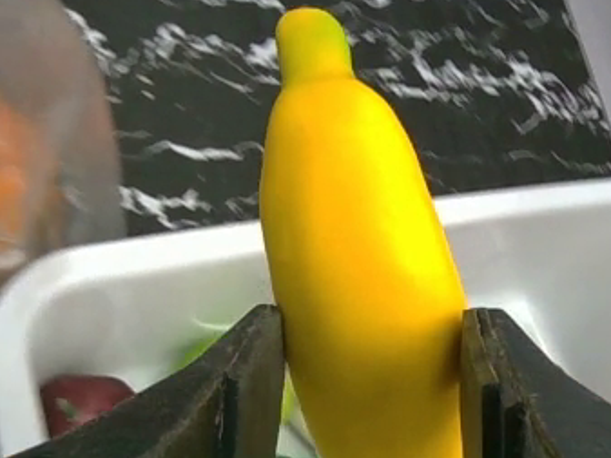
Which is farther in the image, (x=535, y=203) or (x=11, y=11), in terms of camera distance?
(x=535, y=203)

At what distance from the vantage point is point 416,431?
0.476ft

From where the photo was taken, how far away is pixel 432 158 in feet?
2.071

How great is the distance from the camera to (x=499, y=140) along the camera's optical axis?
2.199ft

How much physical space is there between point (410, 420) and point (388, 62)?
54.3 cm

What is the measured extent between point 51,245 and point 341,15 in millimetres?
391

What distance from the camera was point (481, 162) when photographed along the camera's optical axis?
25.57 inches

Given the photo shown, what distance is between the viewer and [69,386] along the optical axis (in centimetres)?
39.5

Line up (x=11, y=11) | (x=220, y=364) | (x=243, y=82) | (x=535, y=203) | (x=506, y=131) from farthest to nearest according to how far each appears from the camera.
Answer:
(x=506, y=131) > (x=243, y=82) > (x=535, y=203) > (x=11, y=11) > (x=220, y=364)

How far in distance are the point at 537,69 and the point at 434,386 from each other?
650 mm

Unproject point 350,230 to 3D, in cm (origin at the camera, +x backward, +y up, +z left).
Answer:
(-14.1, 0.0, -0.9)

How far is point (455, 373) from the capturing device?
14.3 cm

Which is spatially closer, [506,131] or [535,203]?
[535,203]

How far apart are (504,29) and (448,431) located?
2.143 ft

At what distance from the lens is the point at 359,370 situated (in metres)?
0.140

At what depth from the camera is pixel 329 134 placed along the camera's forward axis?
148mm

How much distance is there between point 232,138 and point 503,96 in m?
0.269

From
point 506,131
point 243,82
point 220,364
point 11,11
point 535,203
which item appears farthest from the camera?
point 506,131

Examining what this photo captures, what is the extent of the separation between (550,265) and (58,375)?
1.092 ft

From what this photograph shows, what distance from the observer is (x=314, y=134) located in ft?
0.487

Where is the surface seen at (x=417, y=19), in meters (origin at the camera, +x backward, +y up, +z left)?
(-0.692, 0.187, -0.101)

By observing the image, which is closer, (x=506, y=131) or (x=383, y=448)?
(x=383, y=448)

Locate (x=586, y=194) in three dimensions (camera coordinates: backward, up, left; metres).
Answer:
(-0.471, 0.021, -0.175)
